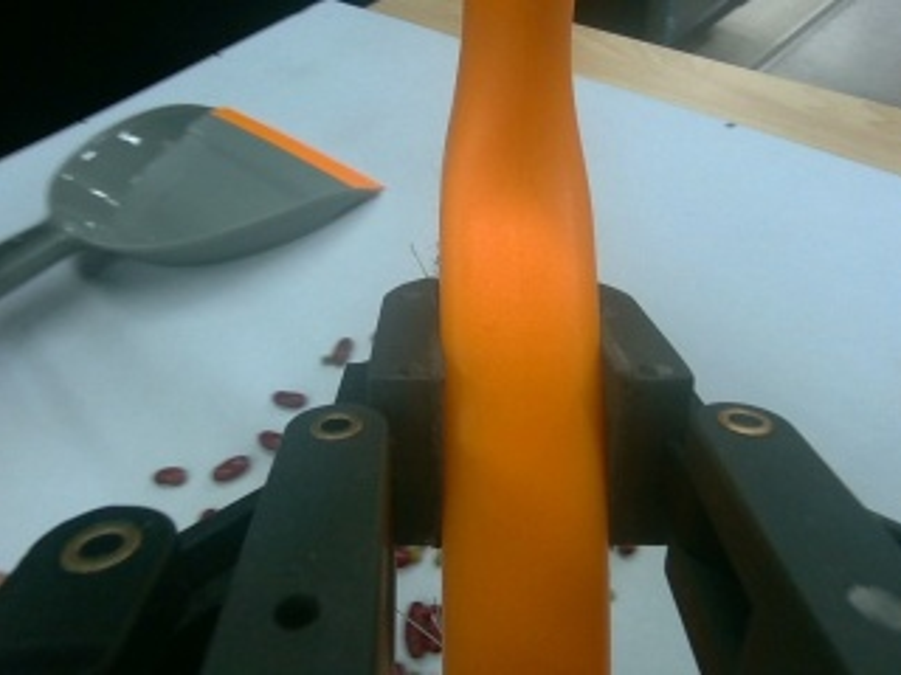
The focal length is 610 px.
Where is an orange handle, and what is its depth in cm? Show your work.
Position in the image: (522, 414)
Endpoints: (443, 338), (598, 336)
Apparent size = √((598 − 443)² + (338 − 336)²) = 155 px
Actual size ≈ 1.8 cm
Depth = focal length × actual size / apparent size = 610 × 1.8 / 155 = 7.1 cm
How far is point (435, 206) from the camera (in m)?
0.351
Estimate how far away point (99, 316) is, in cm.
32.7
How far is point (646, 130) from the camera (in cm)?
37.6
